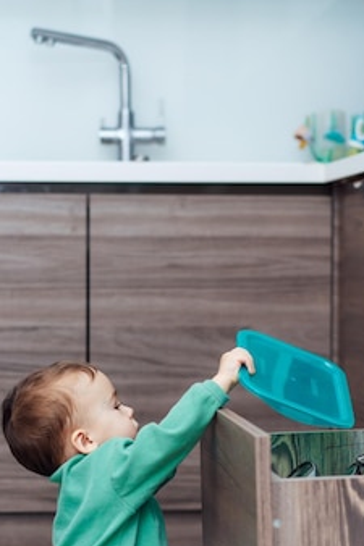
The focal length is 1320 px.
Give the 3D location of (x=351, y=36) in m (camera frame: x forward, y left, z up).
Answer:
(3.31, -0.42, 0.59)

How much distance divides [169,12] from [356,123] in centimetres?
56

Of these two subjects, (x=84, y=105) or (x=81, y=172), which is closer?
(x=81, y=172)

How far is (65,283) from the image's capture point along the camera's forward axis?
270 centimetres

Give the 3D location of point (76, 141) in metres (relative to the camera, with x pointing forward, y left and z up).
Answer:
(3.25, 0.26, 0.32)

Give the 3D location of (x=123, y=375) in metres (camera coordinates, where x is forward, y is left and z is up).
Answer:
(2.70, 0.12, -0.21)

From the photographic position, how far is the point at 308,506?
141 centimetres

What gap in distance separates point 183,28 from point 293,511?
2059 mm

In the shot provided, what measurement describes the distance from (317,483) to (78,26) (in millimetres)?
2049

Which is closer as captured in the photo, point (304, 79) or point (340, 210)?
point (340, 210)

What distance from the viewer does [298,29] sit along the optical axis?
10.8ft

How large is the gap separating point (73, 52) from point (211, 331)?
0.91 metres

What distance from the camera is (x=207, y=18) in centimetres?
328

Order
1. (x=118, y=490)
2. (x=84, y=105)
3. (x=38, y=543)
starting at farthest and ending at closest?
(x=84, y=105) > (x=38, y=543) > (x=118, y=490)

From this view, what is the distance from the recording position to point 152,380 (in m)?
2.70

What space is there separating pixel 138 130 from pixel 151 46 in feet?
0.75

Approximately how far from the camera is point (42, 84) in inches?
128

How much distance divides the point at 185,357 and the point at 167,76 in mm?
866

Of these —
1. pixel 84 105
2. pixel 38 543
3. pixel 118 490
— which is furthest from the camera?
pixel 84 105

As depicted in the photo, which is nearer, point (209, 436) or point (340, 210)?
point (209, 436)

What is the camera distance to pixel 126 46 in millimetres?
3256

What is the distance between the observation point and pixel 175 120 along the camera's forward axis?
328 centimetres

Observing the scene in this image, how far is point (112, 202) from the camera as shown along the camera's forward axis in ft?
8.90
